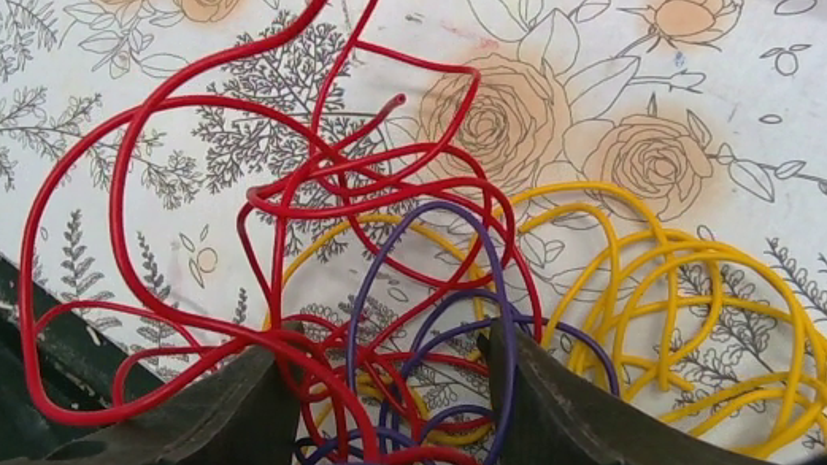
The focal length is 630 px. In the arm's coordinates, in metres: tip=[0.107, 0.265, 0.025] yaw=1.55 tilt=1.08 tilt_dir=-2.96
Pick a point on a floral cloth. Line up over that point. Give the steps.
Floral cloth: pixel (684, 37)
Spot straight below the gripper: (413, 339)
Gap right in the picture ~ 0.069 m
Gap up in the picture ~ 0.071 m
Picture right, in the arm's axes = (cos(yaw), sin(yaw)) = (cos(1.55), sin(1.55)) = (0.021, 1.000)
Picture up, in the arm's axes = (-sin(yaw), cos(yaw)) = (-1.000, 0.021)
Move = gap right * picture right + gap up * picture up = 0.069 * (0.021, 1.000) + 0.071 * (-1.000, 0.021) = (-0.070, 0.070) m
Goal = tip + move = (0.107, 0.265) + (-0.070, 0.070) = (0.037, 0.335) m
Length of the move = sqrt((-0.070)**2 + 0.070**2) = 0.099 m
Lined up to begin with (within 0.02 m)? 0.099 >= 0.02, so no
